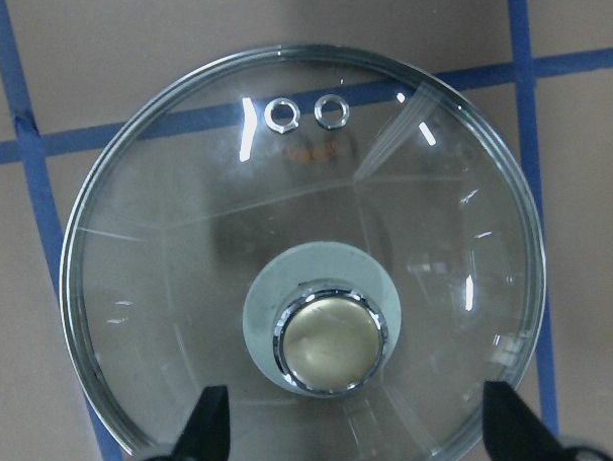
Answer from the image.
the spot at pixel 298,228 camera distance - 243 millimetres
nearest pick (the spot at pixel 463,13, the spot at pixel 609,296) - The spot at pixel 463,13
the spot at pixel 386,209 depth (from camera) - 244 millimetres
